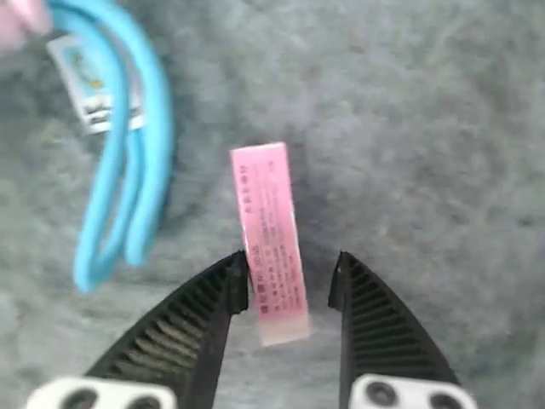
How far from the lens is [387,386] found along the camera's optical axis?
0.244 feet

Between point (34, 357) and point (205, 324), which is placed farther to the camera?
point (34, 357)

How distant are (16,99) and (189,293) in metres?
0.087

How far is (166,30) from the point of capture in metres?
0.122

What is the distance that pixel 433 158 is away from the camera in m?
0.122

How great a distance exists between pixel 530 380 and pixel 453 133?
8.3 cm

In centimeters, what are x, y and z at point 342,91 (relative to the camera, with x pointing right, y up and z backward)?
(2.0, 3.6, -12.2)

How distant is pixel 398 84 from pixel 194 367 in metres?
0.099

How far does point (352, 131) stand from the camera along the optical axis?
123mm

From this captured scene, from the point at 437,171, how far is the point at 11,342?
15.5cm

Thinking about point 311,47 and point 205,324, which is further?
point 311,47

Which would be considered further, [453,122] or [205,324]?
[453,122]

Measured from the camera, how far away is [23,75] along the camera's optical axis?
0.124 metres

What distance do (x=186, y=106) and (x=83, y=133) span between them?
3.5cm

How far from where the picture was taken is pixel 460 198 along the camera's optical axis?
0.403ft

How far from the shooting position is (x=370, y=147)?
0.123 meters

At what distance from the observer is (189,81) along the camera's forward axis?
12.3cm

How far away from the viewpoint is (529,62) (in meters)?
0.118

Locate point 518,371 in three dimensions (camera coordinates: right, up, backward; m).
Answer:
(0.076, -0.054, -0.124)

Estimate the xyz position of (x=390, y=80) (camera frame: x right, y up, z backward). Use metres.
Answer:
(0.034, 0.039, -0.121)

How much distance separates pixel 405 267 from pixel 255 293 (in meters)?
0.050
